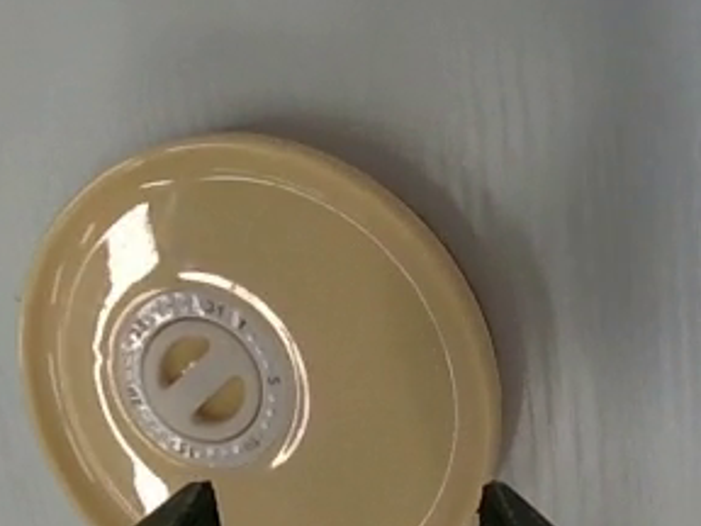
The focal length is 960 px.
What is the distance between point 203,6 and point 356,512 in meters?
0.115

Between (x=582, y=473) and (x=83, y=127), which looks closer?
(x=582, y=473)

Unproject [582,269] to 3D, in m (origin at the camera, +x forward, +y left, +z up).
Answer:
(0.192, -0.047, -0.001)

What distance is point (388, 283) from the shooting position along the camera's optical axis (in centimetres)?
19.5

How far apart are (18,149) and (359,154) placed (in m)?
0.088

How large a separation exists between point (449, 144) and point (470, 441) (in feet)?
0.200

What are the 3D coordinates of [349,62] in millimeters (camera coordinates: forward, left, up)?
(200, 0, 41)

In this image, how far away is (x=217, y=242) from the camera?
20.8 cm

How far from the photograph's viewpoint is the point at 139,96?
0.723ft

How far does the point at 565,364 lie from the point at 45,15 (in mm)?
140

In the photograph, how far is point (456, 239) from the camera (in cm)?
20.0

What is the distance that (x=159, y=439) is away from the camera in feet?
0.740

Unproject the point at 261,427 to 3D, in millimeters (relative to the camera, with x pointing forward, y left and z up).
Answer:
(215, 20, -38)

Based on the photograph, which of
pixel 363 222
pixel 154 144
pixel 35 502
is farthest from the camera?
pixel 35 502

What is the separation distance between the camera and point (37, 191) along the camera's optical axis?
0.776ft

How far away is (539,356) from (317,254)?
5.1cm

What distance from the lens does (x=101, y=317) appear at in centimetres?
22.3

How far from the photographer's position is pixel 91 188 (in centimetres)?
21.4

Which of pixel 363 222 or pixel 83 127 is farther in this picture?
pixel 83 127

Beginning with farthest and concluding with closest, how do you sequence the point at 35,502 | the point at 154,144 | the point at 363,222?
the point at 35,502
the point at 154,144
the point at 363,222

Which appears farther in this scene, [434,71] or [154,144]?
[154,144]

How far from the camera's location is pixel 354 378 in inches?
8.03

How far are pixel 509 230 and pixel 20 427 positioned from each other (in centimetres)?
14.5
